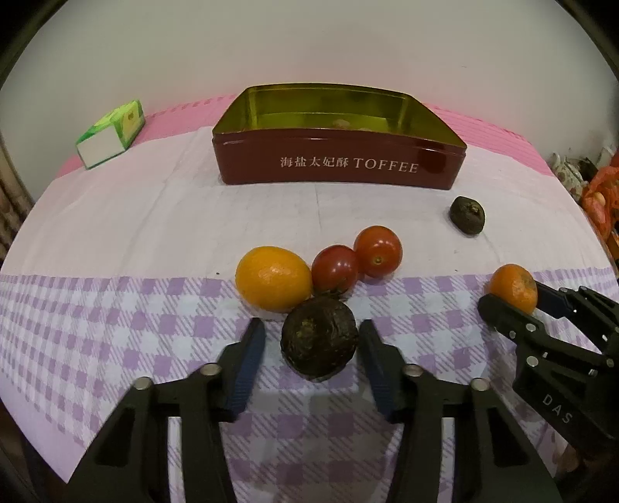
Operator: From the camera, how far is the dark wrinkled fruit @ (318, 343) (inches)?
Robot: 3.8in.
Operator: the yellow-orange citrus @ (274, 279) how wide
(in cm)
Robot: 3.9cm, roughly.
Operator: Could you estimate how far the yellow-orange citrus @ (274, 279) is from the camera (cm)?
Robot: 11.1cm or so.
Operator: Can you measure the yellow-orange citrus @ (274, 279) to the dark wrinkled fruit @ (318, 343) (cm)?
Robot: My estimate is 3.6cm.
